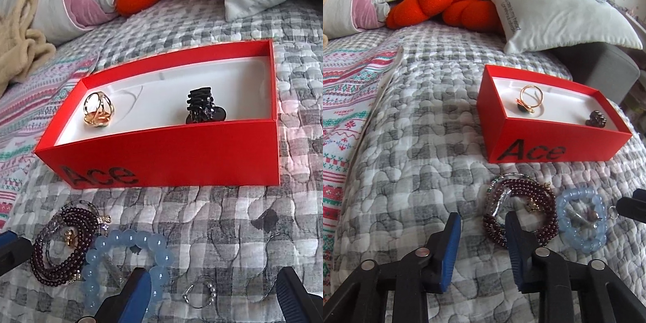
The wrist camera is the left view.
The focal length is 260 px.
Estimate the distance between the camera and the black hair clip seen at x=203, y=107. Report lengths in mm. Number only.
149
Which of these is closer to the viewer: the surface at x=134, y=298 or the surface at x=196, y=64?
surface at x=134, y=298
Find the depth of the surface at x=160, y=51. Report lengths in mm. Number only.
362
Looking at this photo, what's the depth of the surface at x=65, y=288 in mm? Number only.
165
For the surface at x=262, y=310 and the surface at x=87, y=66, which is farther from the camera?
surface at x=87, y=66
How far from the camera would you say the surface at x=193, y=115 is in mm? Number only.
151
